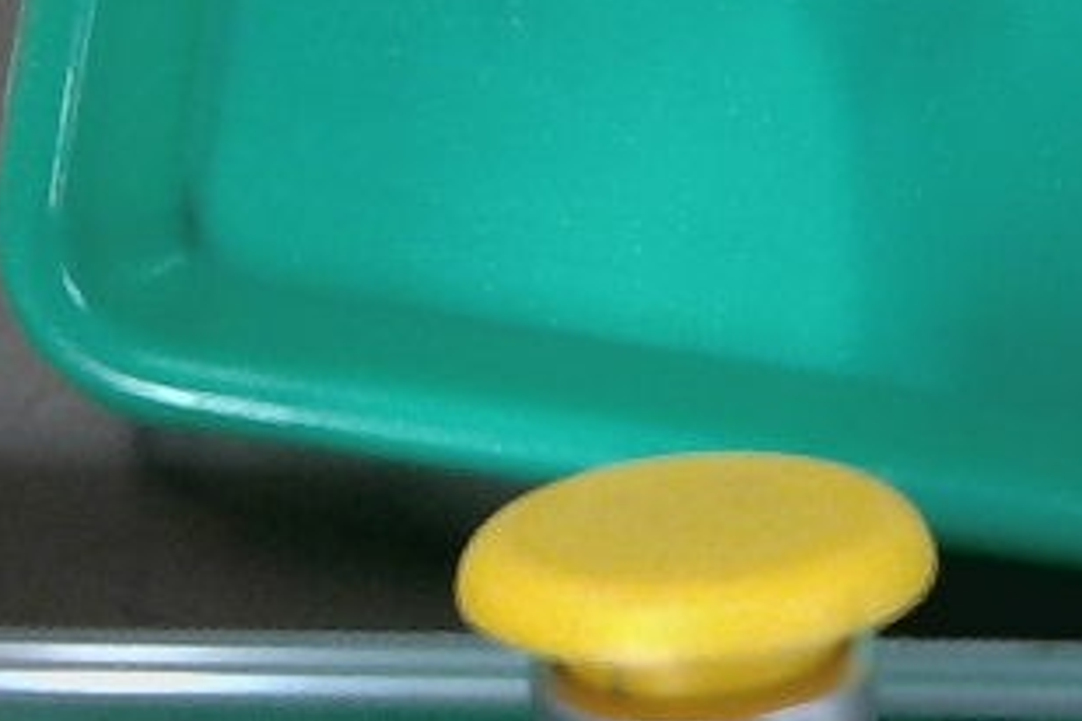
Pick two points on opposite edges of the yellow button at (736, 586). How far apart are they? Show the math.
Actual size ≈ 4.1 cm
Endpoints: (460, 586), (926, 586)
Apparent size = 926 - 460 = 466 px
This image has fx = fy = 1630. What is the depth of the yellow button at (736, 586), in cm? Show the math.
Distance = focal length * actual size / apparent size = 1630 * 4.1 / 466 = 14.3 cm
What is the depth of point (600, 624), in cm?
13.3
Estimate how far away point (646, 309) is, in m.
0.26
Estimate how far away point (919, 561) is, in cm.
14.3
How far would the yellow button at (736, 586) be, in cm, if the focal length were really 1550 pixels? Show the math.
Distance = focal length * actual size / apparent size = 1550 * 4.1 / 466 = 13.6 cm
